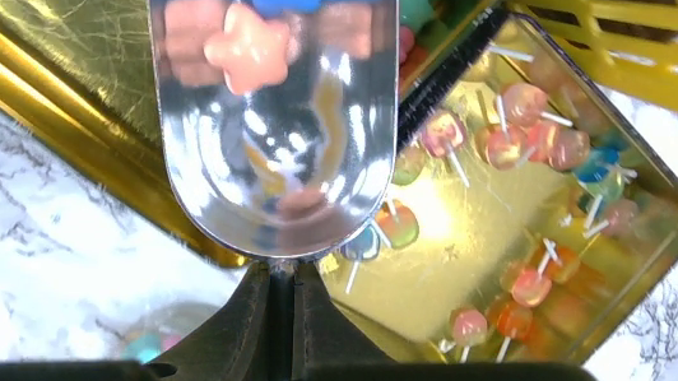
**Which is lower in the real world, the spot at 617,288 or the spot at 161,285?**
the spot at 161,285

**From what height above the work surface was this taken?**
9.2 inches

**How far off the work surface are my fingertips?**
4.1 inches

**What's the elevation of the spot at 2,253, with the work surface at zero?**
0.0 inches

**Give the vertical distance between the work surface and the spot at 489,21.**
2.1 inches

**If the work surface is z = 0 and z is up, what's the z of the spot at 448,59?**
2.1 inches

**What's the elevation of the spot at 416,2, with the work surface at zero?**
0.7 inches

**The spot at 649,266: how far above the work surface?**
1.7 inches

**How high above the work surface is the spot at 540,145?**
0.8 inches

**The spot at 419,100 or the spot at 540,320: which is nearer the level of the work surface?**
the spot at 540,320

